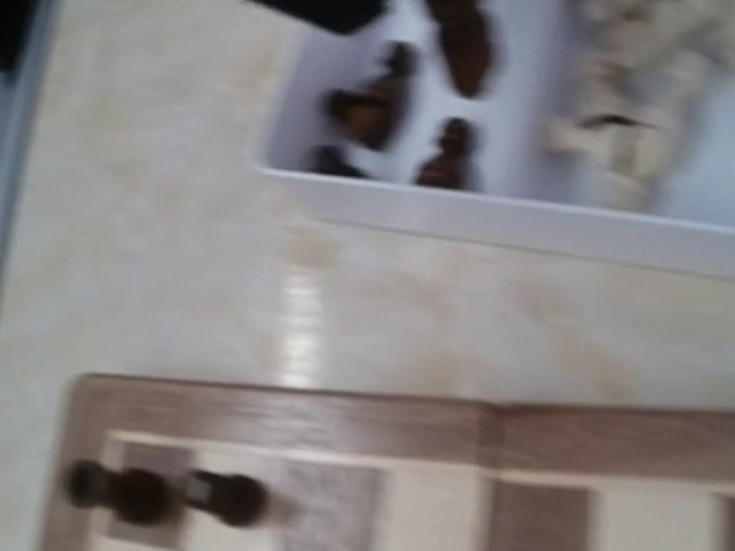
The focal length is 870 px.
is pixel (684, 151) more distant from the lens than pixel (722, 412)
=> Yes.
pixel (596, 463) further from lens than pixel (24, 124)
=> No.
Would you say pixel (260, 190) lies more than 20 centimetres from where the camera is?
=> Yes.
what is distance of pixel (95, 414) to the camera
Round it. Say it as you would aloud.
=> Twenty-seven centimetres.
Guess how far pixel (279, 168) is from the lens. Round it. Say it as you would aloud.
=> Twenty-eight centimetres.
